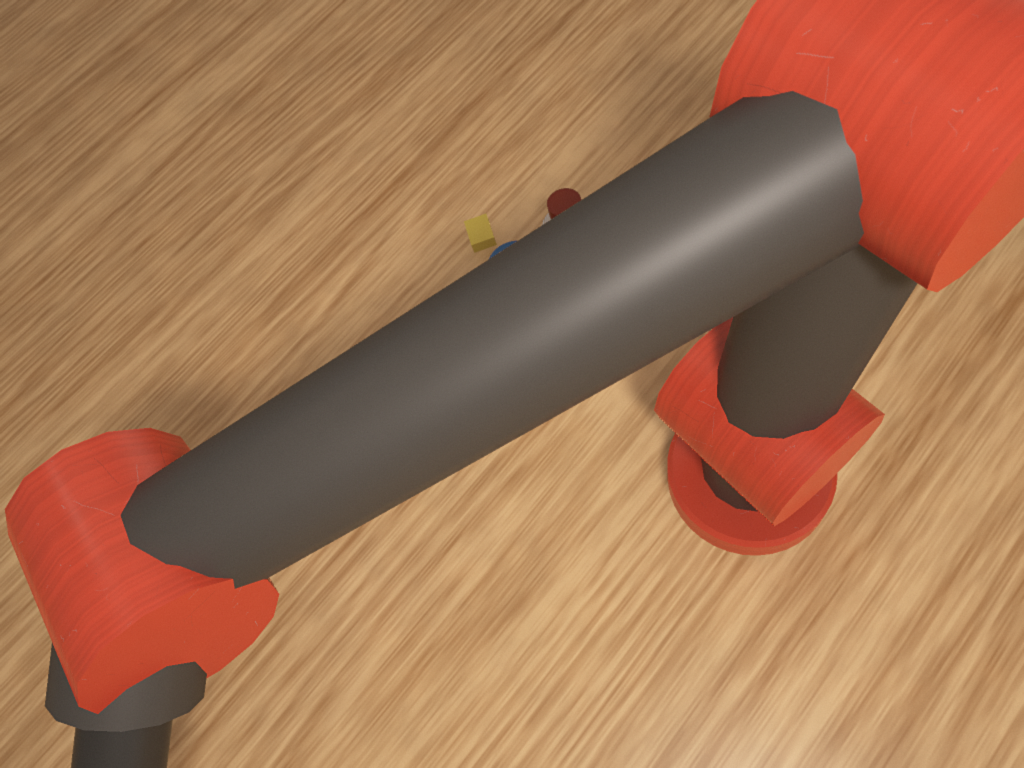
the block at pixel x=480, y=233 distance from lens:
29.9 in
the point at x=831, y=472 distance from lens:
19.0 in
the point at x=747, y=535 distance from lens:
21.8 in
